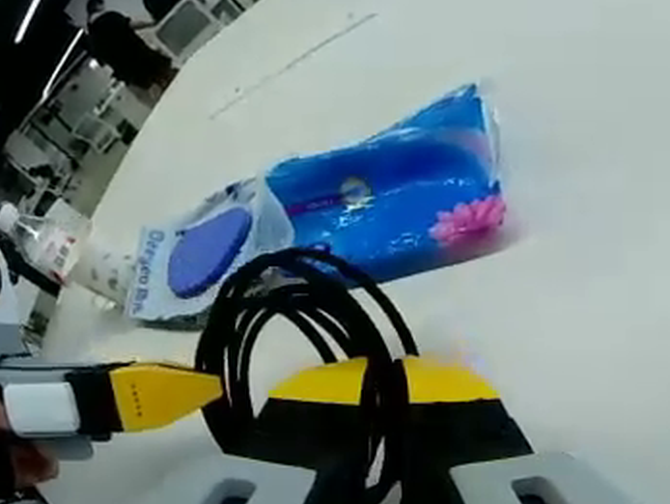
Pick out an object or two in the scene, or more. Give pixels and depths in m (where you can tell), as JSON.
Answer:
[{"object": "tissue pack", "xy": [381, 190], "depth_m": 0.219}, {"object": "cable", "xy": [304, 325]}]

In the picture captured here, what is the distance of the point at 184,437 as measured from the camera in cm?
24.3

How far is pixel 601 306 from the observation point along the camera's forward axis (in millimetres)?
128

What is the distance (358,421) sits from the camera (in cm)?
8.6

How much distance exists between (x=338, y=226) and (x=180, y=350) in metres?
0.167

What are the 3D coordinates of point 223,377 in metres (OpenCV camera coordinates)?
(-0.048, 0.054, 0.163)

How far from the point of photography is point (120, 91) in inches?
146.08

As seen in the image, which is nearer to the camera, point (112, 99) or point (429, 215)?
point (429, 215)

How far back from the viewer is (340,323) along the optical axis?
141 millimetres

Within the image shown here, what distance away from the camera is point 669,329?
106 millimetres

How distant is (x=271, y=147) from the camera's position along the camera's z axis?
0.367 m

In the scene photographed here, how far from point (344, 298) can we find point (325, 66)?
327mm

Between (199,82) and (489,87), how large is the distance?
2.351 ft

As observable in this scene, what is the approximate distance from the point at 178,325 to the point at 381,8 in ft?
1.256

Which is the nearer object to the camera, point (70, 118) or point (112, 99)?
point (112, 99)

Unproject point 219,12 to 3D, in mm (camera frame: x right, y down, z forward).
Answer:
(-1063, -2002, 2969)

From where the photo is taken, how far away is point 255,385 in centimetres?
22.6

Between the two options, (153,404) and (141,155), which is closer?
(153,404)
